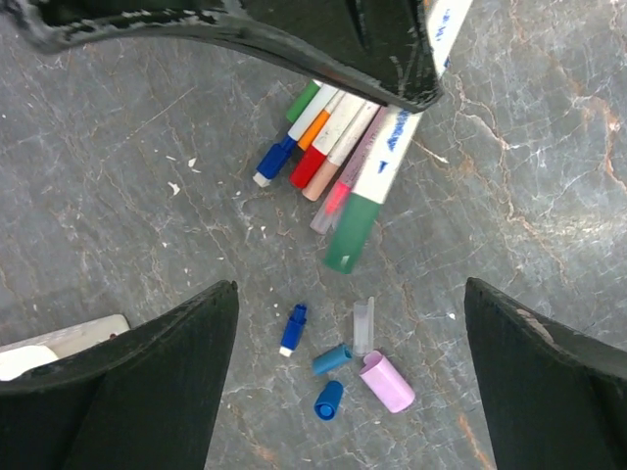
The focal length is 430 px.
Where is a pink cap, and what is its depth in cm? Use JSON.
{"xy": [381, 377], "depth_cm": 30.4}
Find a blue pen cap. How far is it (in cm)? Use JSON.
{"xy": [326, 403], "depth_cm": 30.2}
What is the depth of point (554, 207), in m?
0.278
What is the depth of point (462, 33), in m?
0.267
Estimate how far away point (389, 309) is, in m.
0.312
